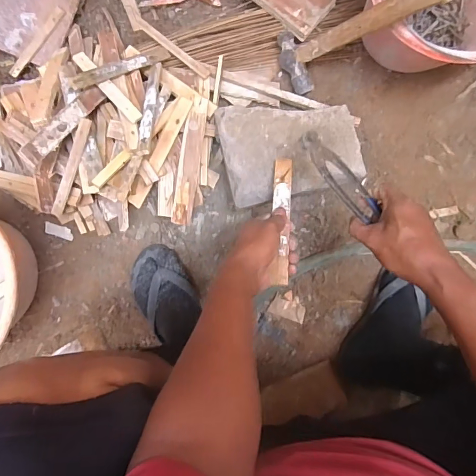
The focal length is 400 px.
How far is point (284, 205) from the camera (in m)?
0.56
